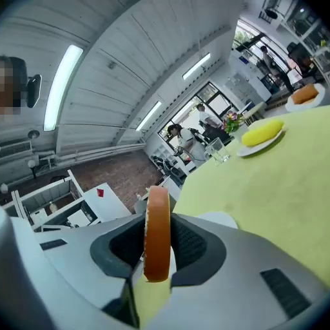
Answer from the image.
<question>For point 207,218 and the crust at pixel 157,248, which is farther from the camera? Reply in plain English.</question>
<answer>When point 207,218 and the crust at pixel 157,248 are compared by camera distance, the farther is point 207,218.</answer>
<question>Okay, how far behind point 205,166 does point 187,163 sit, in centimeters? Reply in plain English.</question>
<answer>The range offset of point 187,163 beyond point 205,166 is 409 cm.</answer>
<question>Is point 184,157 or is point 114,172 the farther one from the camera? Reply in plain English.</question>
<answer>Of point 184,157 and point 114,172, the more distant from the viewpoint is point 184,157.</answer>
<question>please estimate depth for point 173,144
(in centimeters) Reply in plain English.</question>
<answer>The camera sees point 173,144 at a depth of 444 cm.</answer>
